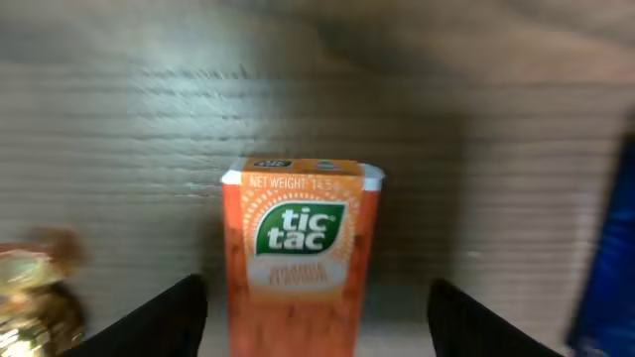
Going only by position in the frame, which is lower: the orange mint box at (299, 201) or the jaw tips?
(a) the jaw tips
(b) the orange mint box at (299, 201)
a

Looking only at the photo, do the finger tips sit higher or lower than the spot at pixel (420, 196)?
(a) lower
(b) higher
a

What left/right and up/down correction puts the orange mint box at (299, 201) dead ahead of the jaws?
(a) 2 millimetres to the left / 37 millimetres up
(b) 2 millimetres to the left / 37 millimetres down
a

